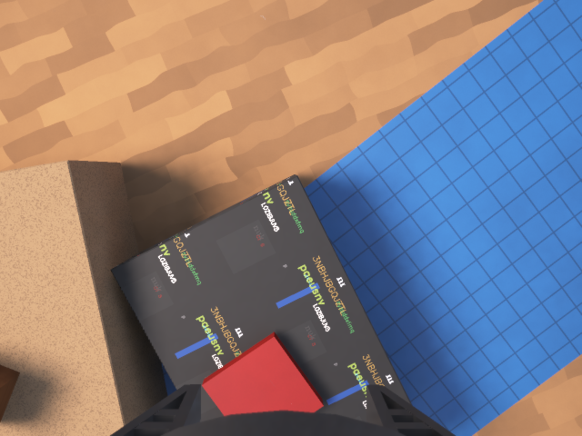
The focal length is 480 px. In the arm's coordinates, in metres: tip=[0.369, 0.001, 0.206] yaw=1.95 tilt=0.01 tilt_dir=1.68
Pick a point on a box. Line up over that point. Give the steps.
Box: pixel (255, 297)
Going straight down, the gripper lands at: (281, 282)
Gap right in the image ≈ -0.017 m
Gap up in the image ≈ -0.009 m
Image right, in the arm's axes = (cos(yaw), sin(yaw)) = (cos(1.95), sin(1.95)) = (-0.370, 0.929)
Image up, in the arm's axes = (-sin(yaw), cos(yaw)) = (-0.929, -0.370)
Move = gap right × image right + gap up × image up = -0.017 × (-0.370, 0.929) + (-0.009) × (-0.929, -0.370) = (0.015, -0.012) m
Goal = tip + move = (0.369, 0.001) + (0.015, -0.012) = (0.384, -0.011) m
Length of the move = √(0.015² + (-0.012)²) = 0.019 m
Lined up before the move (within 0.02 m)? 0.019 < 0.02, so yes
